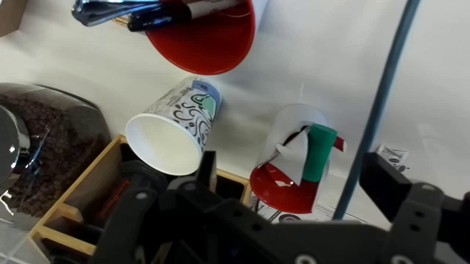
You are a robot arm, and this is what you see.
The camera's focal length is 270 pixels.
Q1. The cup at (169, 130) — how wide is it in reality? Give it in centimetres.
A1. Something like 7.2 centimeters.

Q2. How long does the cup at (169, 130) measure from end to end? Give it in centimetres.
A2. About 11.7 centimeters.

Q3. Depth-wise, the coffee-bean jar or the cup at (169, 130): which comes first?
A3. The closer one is the cup.

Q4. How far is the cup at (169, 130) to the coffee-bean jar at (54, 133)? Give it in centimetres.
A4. ~19.7 centimeters

